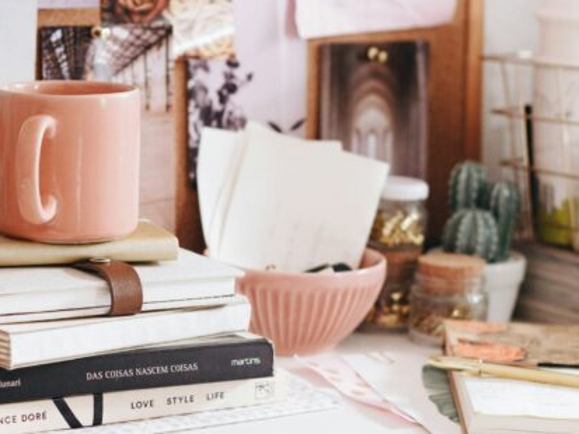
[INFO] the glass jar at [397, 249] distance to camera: 1.42 m
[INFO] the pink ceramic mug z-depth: 1.15 m
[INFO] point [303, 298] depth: 1.31 m
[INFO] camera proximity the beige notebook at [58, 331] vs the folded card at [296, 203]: the beige notebook
